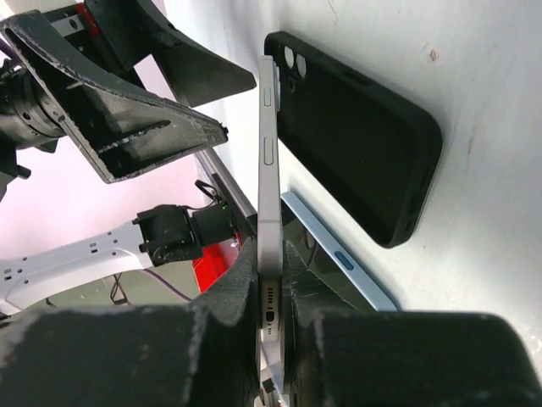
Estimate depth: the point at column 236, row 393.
6.2 centimetres.

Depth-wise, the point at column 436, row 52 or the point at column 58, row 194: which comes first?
The point at column 436, row 52.

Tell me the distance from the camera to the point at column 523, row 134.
10.3 centimetres.

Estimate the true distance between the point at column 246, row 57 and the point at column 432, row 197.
22.3 centimetres.

